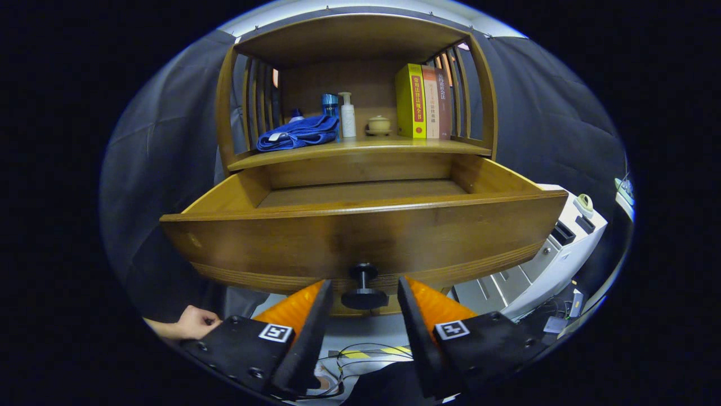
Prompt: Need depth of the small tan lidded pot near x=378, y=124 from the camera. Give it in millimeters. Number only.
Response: 516

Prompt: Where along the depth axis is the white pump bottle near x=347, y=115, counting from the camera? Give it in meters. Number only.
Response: 0.532

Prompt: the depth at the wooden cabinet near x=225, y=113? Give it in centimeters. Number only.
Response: 25.0

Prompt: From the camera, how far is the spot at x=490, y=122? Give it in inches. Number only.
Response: 10.6

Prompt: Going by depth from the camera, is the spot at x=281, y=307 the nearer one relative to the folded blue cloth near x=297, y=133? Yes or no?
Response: yes

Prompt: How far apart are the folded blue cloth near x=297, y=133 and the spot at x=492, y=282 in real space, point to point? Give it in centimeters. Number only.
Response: 76.0

